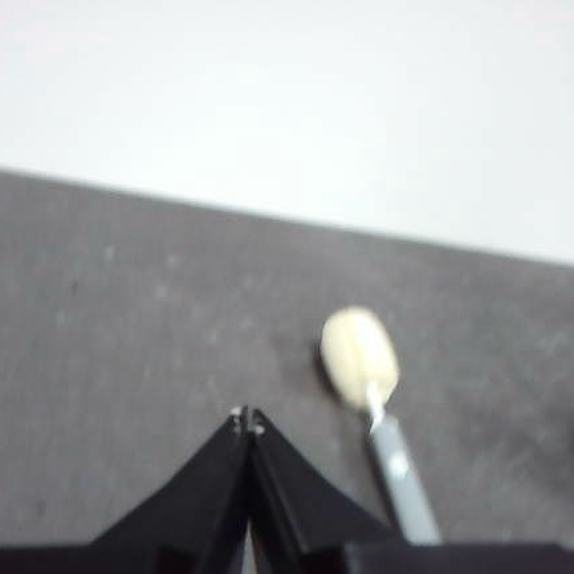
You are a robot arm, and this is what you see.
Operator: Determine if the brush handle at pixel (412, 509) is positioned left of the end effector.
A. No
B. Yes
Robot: A.
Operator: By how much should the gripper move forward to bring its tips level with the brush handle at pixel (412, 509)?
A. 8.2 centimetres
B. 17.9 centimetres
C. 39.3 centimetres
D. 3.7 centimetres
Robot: B.
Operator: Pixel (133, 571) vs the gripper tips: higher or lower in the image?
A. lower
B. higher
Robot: A.
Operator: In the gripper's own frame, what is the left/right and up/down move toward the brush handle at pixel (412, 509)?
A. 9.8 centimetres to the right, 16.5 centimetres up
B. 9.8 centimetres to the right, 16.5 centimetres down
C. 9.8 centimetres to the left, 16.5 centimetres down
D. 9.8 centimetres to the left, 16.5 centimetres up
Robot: B.
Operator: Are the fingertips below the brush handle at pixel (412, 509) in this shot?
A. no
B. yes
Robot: A.
